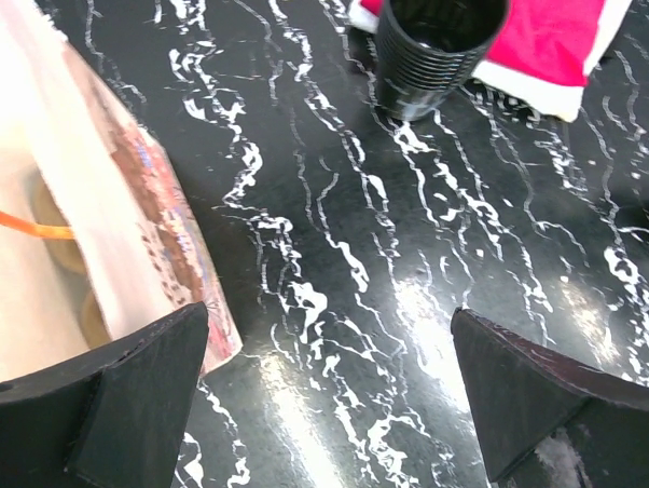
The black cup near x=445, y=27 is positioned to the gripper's right.
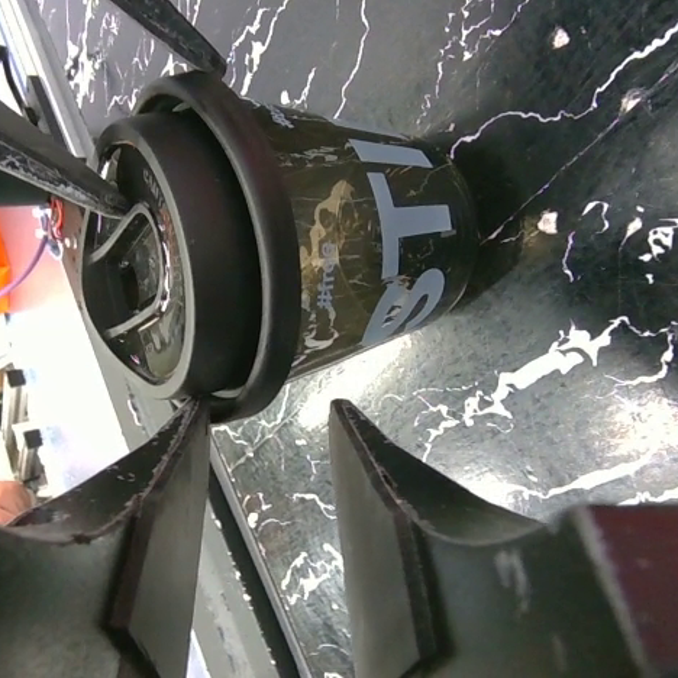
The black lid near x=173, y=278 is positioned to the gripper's left.
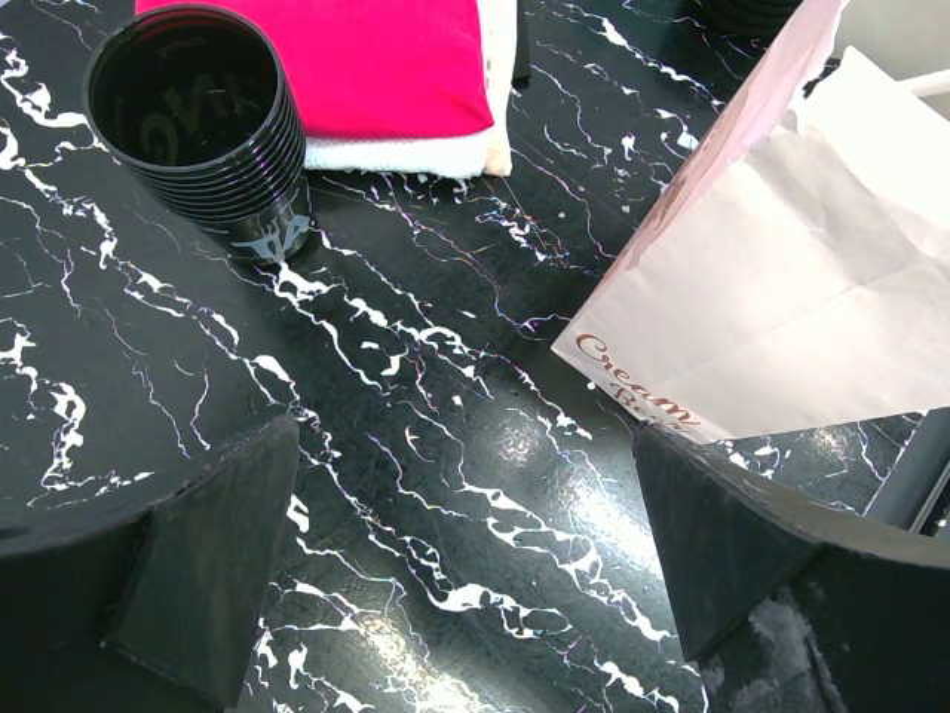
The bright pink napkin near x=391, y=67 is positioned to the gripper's left.
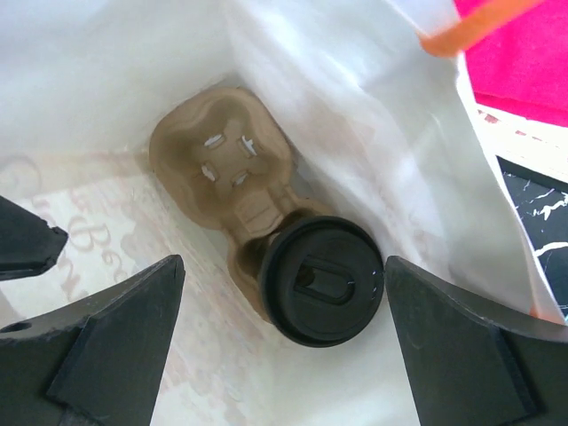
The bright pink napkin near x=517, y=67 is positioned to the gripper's right.
